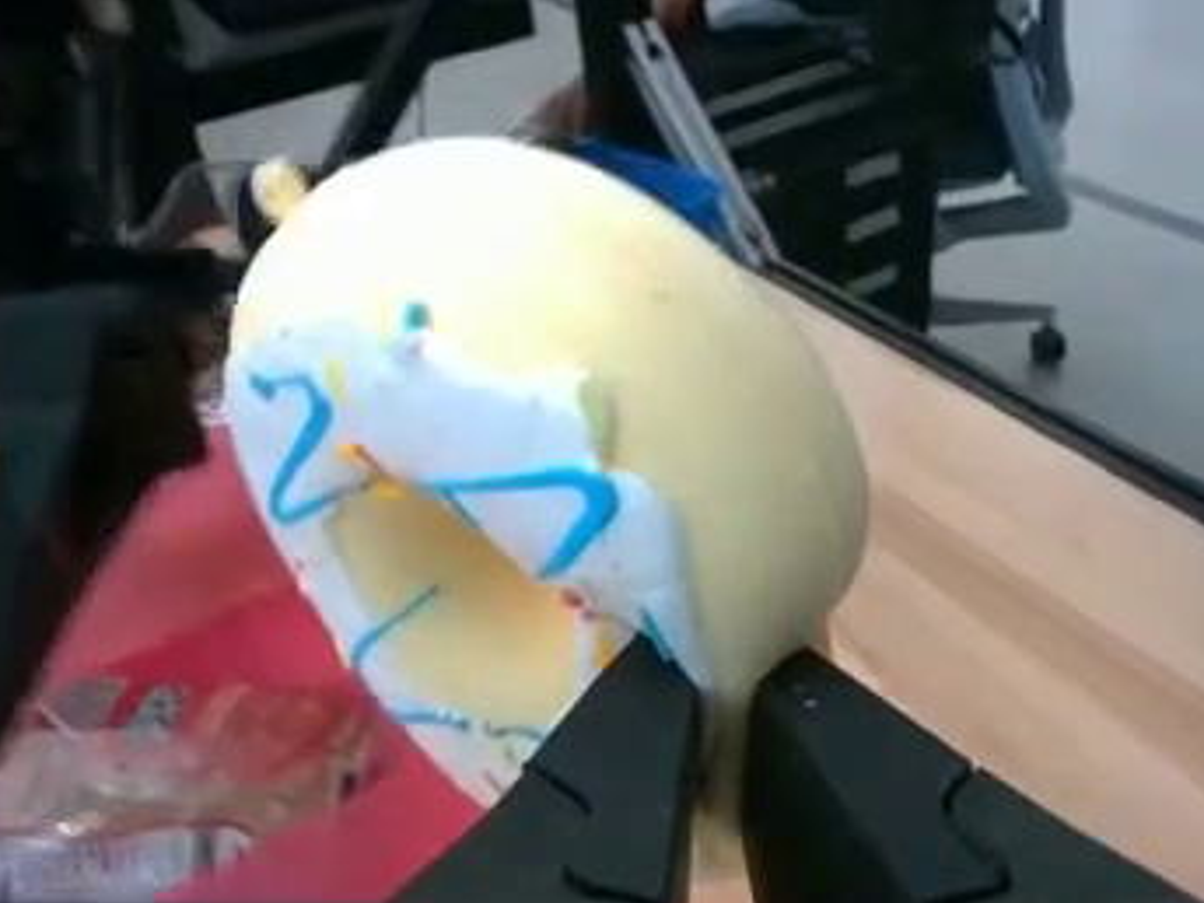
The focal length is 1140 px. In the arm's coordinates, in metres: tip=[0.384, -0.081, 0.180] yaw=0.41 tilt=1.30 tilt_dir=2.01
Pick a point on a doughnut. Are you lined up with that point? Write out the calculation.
Doughnut: pixel (537, 418)
Where the gripper would land if it went straight down: (716, 667)
Gap right in the image ≈ -0.011 m
Gap up in the image ≈ -0.008 m, after correcting for the viewing angle (in raw pixels, the point is above the landing spot)
Image right, in the arm's axes = (cos(yaw), sin(yaw)) = (cos(0.41), sin(0.41)) = (0.917, 0.399)
Image up, in the arm's axes = (-sin(yaw), cos(yaw)) = (-0.399, 0.917)
Move = gap right · image right + gap up · image up = -0.011 · (0.917, 0.399) + (-0.008) · (-0.399, 0.917) = (-0.007, -0.012) m
New position = tip + move = (0.384, -0.081) + (-0.007, -0.012) = (0.377, -0.093) m
Length of the move = √((-0.007)² + (-0.012)²) = 0.014 m
Lined up (within 0.02 m)? 0.014 < 0.02, so yes
